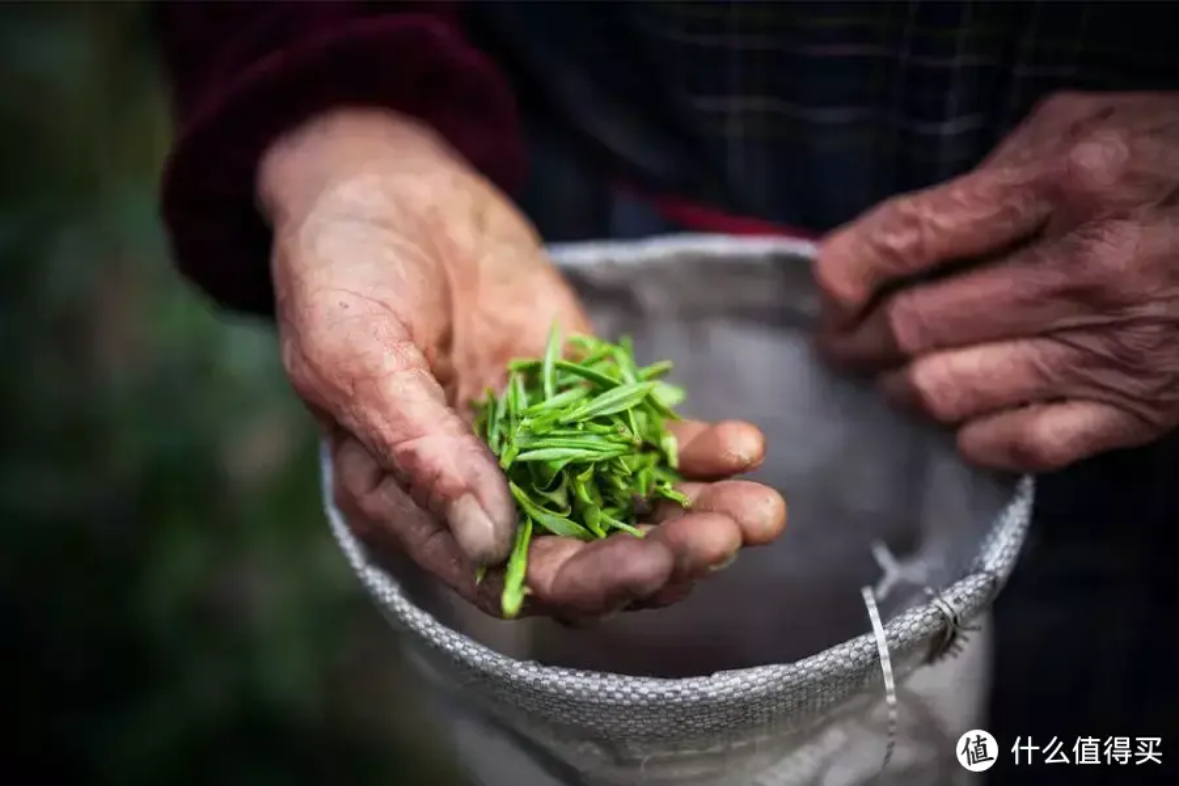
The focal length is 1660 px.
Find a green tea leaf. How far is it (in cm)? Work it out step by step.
Position in the image: (611, 402)
Edge pixels: (561, 421), (655, 384)
Span in the image = √((655 − 561)² + (421 − 384)²) = 101 px
Real span ≈ 2.4 cm
Depth = focal length × real span ÷ span in the image = 1660 × 2.4 ÷ 101 = 39.4 cm
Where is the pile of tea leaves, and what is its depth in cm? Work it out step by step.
Position in the image: (582, 444)
Edge pixels: (508, 617), (624, 337)
Span in the image = √((624 − 508)² + (617 − 337)²) = 303 px
Real span ≈ 7.2 cm
Depth = focal length × real span ÷ span in the image = 1660 × 7.2 ÷ 303 = 39.4 cm
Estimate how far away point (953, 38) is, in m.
0.445
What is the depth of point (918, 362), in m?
0.431
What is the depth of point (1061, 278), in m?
0.406
